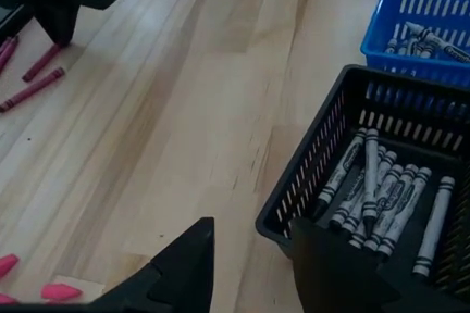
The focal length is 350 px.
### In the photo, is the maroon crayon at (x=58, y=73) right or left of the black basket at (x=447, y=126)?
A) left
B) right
A

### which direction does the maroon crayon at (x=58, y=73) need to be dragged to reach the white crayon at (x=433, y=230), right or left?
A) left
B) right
B

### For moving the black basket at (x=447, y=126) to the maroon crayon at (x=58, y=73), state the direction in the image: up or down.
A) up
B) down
A

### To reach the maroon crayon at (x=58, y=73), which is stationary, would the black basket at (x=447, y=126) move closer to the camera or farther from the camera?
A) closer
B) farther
B

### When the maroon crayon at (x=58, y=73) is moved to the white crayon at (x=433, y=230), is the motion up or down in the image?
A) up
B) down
B

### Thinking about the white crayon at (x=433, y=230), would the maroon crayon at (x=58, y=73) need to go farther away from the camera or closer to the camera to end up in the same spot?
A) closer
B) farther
A

